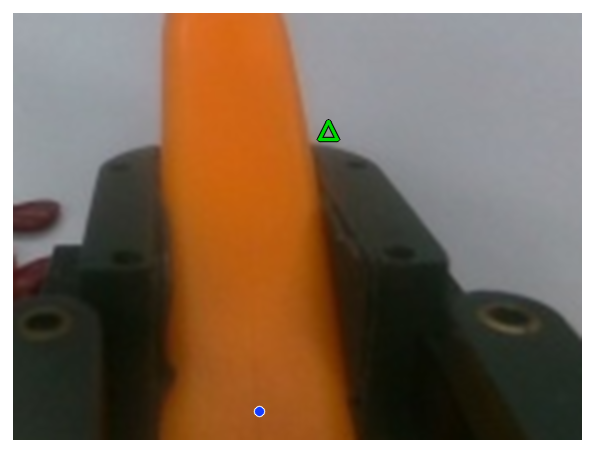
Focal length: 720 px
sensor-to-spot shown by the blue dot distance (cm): 7.6
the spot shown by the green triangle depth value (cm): 20.5
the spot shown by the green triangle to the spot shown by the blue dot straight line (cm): 13.7
